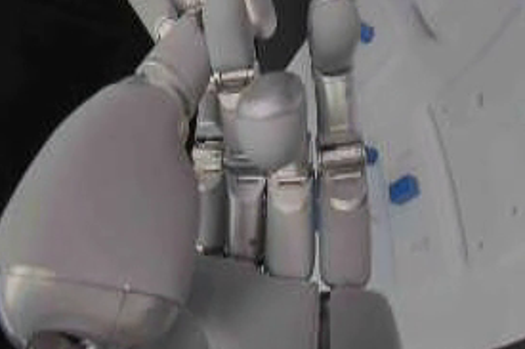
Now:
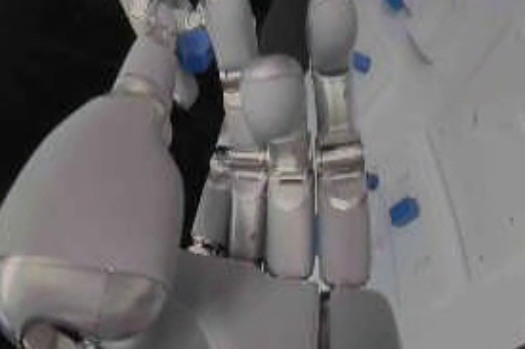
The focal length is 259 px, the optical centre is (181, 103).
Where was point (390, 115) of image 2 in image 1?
[392, 88]
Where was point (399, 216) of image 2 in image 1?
[399, 193]
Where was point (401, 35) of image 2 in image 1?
[407, 6]
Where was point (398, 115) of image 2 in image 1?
[400, 89]
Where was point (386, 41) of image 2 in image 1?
[391, 11]
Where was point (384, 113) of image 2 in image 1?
[386, 86]
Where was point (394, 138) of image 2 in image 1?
[396, 112]
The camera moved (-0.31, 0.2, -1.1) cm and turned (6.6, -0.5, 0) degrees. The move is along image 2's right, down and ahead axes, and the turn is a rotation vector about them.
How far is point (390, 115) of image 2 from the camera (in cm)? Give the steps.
Same point in image 1: (392, 88)
Lens distortion: too large to triangulate
Depth ~ 22.2 cm
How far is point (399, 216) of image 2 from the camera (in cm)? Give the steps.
Same point in image 1: (399, 193)
Lens distortion: too large to triangulate
Depth ~ 16.3 cm
